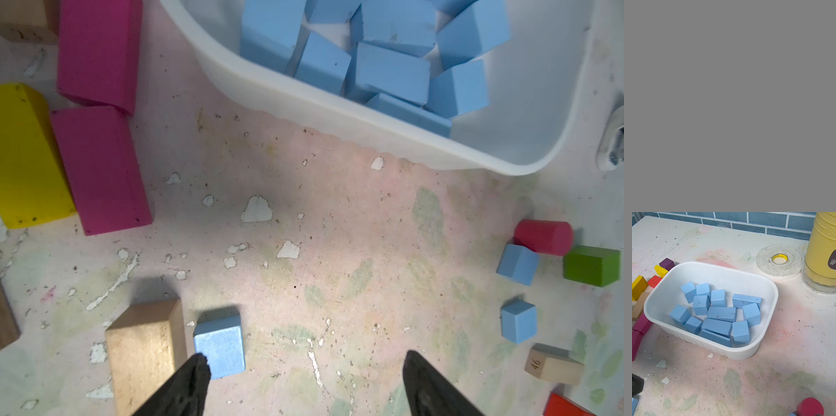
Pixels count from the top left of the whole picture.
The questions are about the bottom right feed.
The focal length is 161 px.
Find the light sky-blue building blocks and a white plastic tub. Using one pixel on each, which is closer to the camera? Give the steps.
Light sky-blue building blocks: at (721, 314), depth ≈ 34.9 cm
White plastic tub: at (744, 352), depth ≈ 25.7 cm
Comparison: 25.7 < 34.9
Closer to the camera: white plastic tub
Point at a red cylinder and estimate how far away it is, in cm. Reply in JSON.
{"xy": [809, 409], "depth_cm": 22.8}
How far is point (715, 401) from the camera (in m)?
0.28
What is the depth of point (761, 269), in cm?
42.0
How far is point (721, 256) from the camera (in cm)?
48.6
